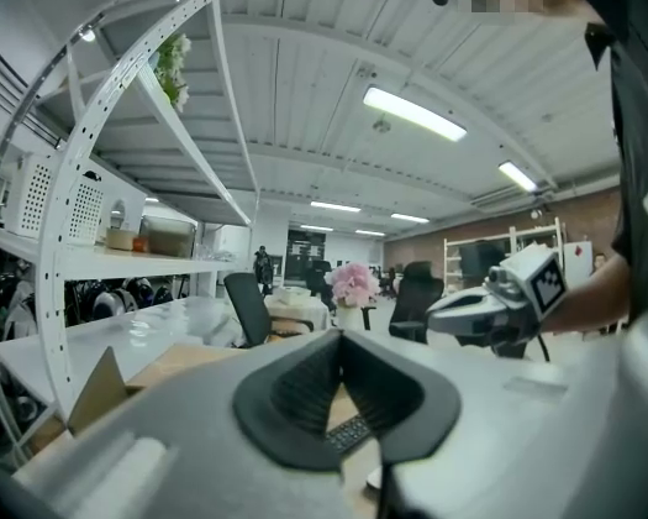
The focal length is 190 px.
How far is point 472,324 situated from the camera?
176 mm

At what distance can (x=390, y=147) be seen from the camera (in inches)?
96.52

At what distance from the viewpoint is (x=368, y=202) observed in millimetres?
4736

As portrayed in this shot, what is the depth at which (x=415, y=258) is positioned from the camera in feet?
17.27

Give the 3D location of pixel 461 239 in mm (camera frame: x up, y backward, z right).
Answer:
(494, -4380, 3775)

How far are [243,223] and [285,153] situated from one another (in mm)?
1646

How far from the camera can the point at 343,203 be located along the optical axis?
4696 mm

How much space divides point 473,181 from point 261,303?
14.094 feet

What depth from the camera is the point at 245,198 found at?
4.28 metres

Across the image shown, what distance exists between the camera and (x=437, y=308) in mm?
237

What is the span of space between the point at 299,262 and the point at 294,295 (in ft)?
9.99

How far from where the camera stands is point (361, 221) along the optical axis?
16.178 ft

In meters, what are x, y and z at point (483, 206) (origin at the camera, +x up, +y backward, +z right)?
(1.198, -3.518, 3.864)

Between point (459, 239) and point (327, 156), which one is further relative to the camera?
point (459, 239)

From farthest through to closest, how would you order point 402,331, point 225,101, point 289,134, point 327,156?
point 327,156
point 289,134
point 402,331
point 225,101

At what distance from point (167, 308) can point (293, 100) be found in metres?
2.45

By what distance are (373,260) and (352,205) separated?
166.7cm

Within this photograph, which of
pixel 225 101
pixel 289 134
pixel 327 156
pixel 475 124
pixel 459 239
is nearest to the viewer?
pixel 225 101

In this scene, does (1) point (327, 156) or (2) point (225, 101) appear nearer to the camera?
(2) point (225, 101)

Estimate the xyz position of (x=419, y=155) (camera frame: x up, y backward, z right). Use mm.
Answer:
(1677, -2516, 1538)

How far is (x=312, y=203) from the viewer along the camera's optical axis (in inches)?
171.24

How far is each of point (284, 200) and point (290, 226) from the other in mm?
693

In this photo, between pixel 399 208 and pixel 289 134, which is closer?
pixel 289 134
